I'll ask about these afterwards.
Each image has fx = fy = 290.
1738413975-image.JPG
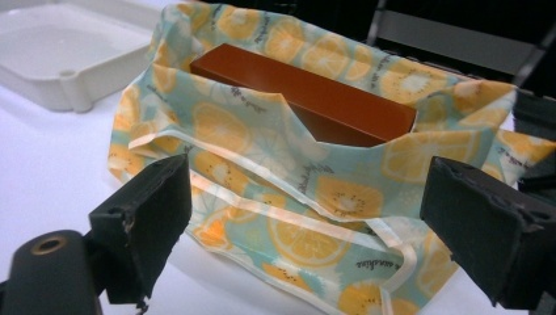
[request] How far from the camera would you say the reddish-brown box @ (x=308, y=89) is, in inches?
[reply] Its depth is about 8.8 inches.
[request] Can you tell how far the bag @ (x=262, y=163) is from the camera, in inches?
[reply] The camera is 7.9 inches from the bag @ (x=262, y=163).
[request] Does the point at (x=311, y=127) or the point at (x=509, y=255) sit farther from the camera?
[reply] The point at (x=311, y=127) is deeper.
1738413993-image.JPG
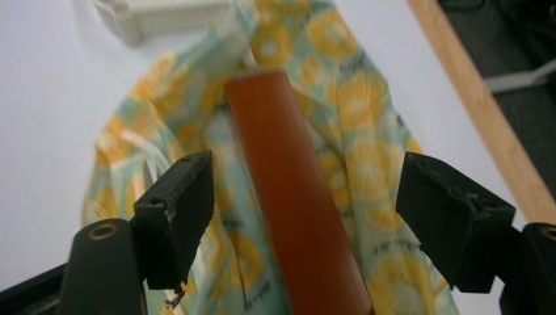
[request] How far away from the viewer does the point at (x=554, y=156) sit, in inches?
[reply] Estimated at 46.2 inches.
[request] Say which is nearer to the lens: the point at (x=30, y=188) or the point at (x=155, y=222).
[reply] The point at (x=155, y=222).
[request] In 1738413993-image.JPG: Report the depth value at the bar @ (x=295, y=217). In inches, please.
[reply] 7.2 inches.
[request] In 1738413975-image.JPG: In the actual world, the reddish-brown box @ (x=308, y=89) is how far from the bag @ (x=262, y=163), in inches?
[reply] 2.8 inches or so.
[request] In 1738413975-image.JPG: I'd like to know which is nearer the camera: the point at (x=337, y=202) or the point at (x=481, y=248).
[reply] It looks like the point at (x=481, y=248) is nearer.
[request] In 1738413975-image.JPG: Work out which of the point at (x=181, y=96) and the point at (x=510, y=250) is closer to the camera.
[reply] The point at (x=510, y=250), it seems.
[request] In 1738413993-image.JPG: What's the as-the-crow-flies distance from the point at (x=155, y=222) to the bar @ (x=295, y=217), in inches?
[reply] Looks like 4.9 inches.
